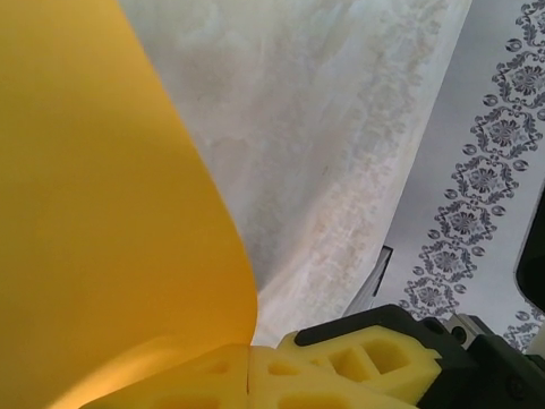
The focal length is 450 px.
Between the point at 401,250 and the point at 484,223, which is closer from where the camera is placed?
the point at 484,223

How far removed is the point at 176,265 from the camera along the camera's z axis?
9.7cm

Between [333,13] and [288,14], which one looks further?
[333,13]

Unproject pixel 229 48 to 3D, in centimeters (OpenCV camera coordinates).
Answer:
(-1.0, -3.5, 10.0)

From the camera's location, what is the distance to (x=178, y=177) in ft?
0.30

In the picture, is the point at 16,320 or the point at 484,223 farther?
the point at 484,223

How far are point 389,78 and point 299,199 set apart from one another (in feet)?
0.33

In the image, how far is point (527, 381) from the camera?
10.7cm

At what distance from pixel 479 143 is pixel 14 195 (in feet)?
1.81

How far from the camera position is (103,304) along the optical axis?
0.269ft

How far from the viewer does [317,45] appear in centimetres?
14.3

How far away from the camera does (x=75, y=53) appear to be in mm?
61

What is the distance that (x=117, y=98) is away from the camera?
70 millimetres

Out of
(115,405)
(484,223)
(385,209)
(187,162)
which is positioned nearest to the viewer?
(115,405)

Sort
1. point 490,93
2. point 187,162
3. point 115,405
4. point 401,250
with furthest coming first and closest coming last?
point 401,250, point 490,93, point 187,162, point 115,405

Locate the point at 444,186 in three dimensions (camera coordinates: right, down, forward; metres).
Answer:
(0.214, -0.023, 0.567)

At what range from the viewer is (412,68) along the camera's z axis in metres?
0.29

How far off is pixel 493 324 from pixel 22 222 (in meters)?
0.65

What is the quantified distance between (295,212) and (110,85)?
0.413 feet

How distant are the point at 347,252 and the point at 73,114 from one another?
286 mm

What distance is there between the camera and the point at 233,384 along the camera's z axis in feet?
0.24

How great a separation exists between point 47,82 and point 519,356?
120mm

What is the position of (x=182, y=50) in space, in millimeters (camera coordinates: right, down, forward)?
(-18, -30, 86)
